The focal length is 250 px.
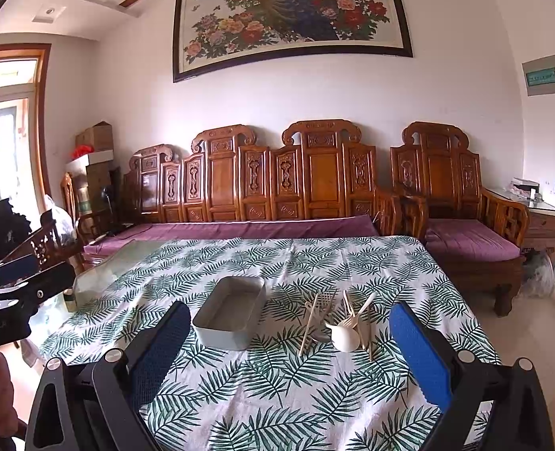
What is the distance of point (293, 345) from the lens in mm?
449

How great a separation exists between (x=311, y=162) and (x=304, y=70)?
0.671 m

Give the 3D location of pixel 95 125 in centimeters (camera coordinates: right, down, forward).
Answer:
(-172.8, -95.4, 170.0)

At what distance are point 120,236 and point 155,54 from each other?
161.5cm

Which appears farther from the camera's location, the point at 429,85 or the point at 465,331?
the point at 429,85

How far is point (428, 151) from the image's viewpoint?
53.80 inches

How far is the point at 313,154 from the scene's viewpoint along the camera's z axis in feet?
5.105

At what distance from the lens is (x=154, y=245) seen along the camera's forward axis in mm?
1062

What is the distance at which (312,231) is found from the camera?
1.348 metres

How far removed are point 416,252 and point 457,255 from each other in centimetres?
35.3

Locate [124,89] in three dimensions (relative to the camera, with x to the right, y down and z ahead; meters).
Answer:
(-1.485, -1.319, 1.758)

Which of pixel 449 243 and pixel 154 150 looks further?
pixel 154 150

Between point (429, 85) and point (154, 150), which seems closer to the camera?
point (429, 85)

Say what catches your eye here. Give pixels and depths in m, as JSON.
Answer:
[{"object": "leaf-print tablecloth", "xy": [275, 397], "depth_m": 0.330}, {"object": "wooden bench", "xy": [291, 190], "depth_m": 1.611}, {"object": "pale spoon", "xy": [345, 337], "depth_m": 0.424}, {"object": "grey rectangular tin", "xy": [229, 318], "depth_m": 0.543}]

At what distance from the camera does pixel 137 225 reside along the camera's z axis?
6.053 feet

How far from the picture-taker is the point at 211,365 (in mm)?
406

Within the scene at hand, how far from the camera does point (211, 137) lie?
5.554 ft

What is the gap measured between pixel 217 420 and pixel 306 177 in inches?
57.53
